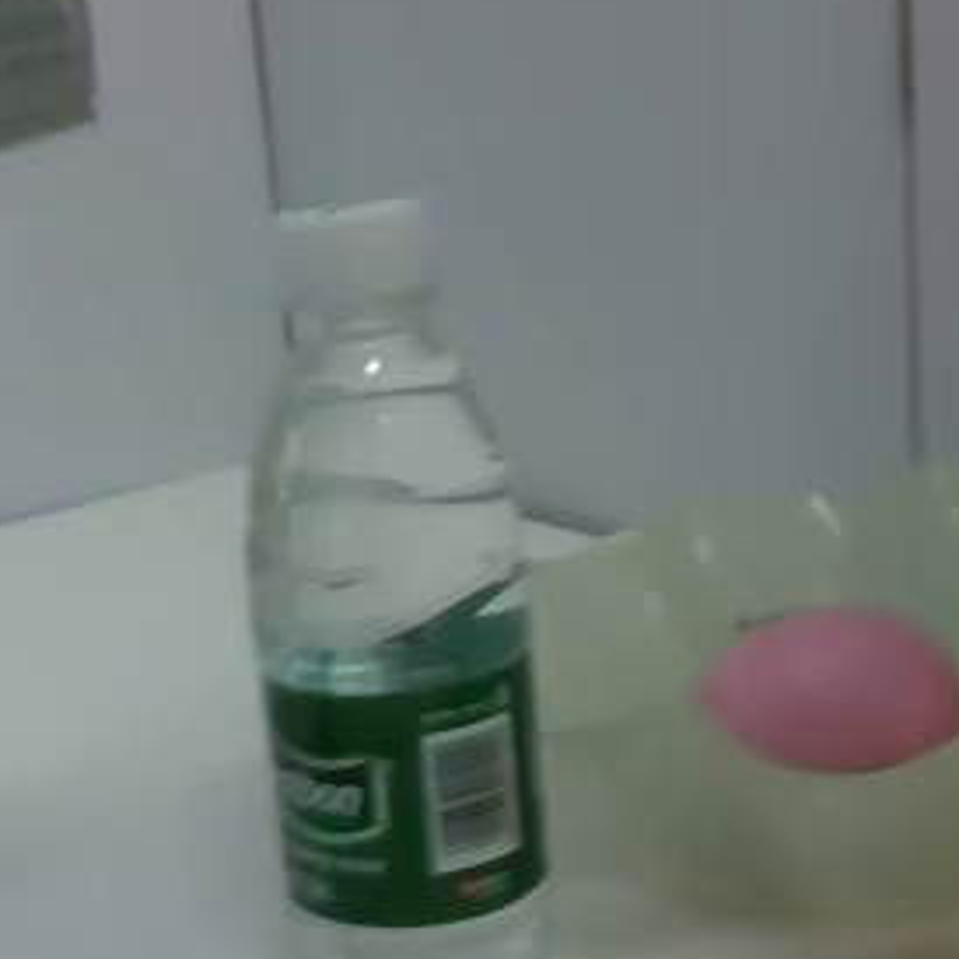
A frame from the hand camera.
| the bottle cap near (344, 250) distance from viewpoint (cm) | 42 |
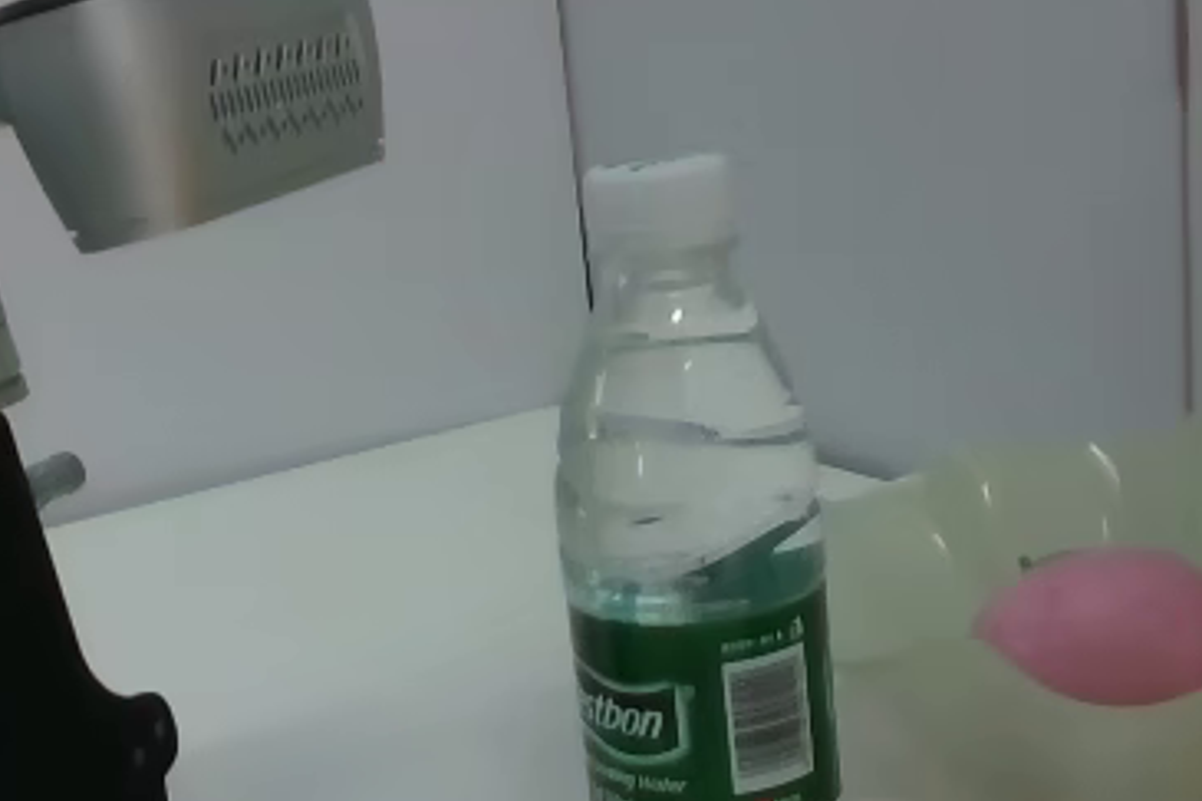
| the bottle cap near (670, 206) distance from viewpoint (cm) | 42 |
